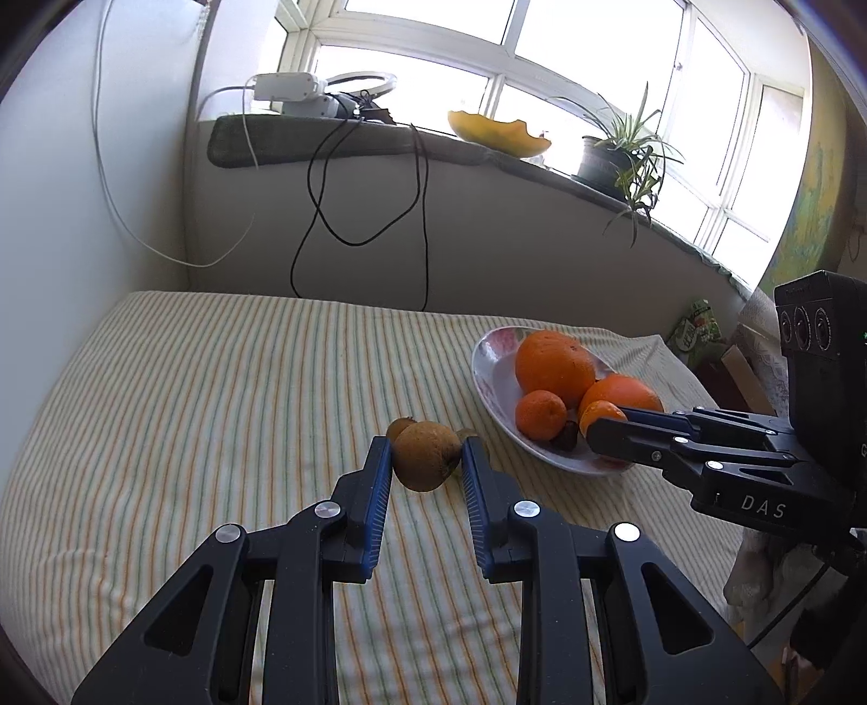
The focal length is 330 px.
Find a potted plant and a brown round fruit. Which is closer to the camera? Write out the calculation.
Potted plant: pixel (624, 165), depth ≈ 45.1 cm
Brown round fruit: pixel (426, 454), depth ≈ 11.0 cm
Comparison: 11.0 < 45.1
Answer: brown round fruit
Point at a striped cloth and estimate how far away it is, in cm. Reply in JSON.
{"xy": [200, 412], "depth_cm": 19.8}
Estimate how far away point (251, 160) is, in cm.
36.5
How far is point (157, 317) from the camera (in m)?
0.254
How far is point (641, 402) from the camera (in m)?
0.194
